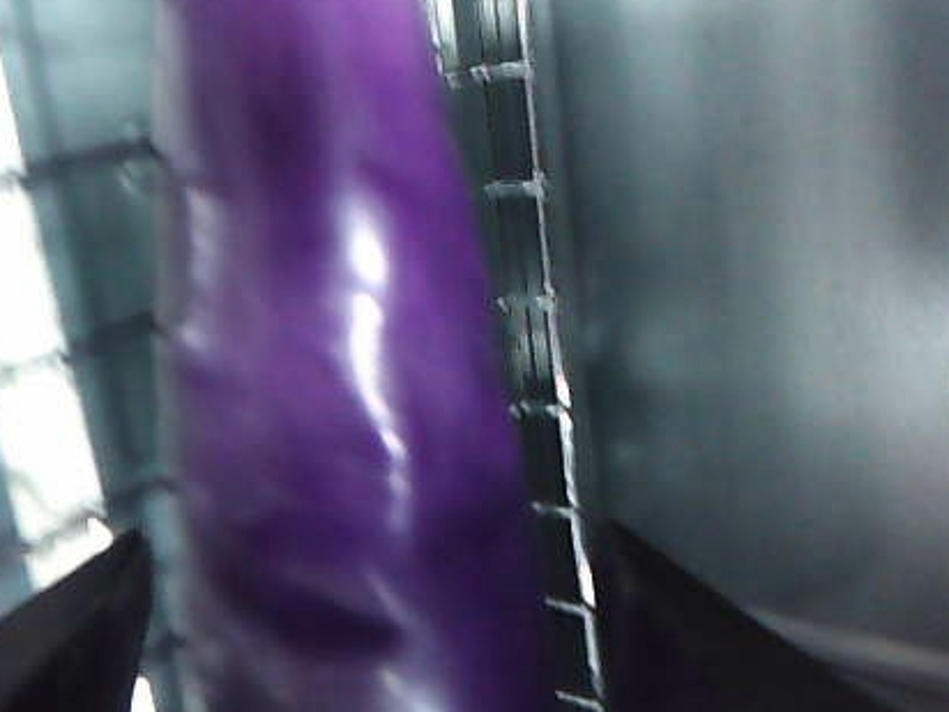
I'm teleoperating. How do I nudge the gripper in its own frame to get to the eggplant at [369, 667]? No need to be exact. 1mm to the left, 6mm down and 11mm back.
